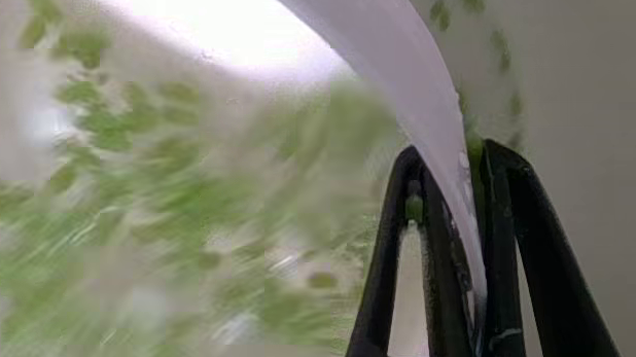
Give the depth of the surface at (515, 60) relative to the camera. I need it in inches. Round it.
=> 9 in.
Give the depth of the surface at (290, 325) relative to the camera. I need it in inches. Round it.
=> 6 in.
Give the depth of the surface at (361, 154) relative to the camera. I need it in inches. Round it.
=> 6 in.
